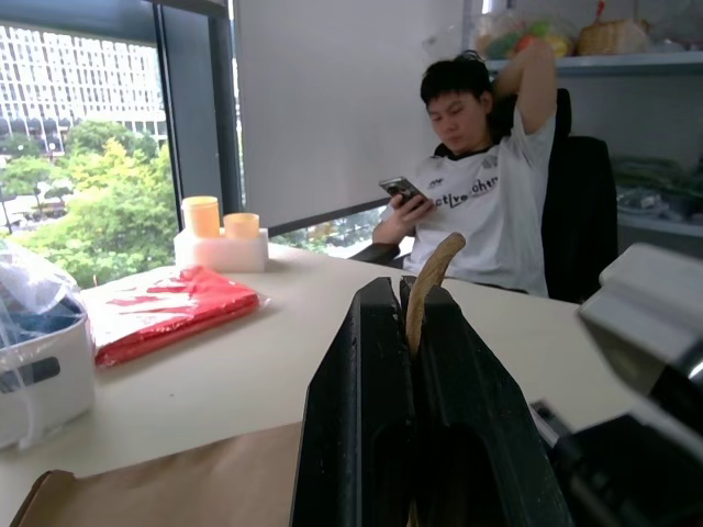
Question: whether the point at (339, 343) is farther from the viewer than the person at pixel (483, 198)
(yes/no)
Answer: no

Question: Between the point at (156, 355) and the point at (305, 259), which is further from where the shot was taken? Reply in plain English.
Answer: In terms of distance to the camera, between the point at (305, 259) and the point at (156, 355) the larger belongs to the point at (305, 259).

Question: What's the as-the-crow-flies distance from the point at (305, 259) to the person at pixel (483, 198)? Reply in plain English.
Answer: A string stretched from the point at (305, 259) to the person at pixel (483, 198) would measure 479 mm.

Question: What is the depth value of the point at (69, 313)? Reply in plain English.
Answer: Relative to the camera, the point at (69, 313) sits at a depth of 382 mm.

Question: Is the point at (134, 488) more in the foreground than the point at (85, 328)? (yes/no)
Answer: yes

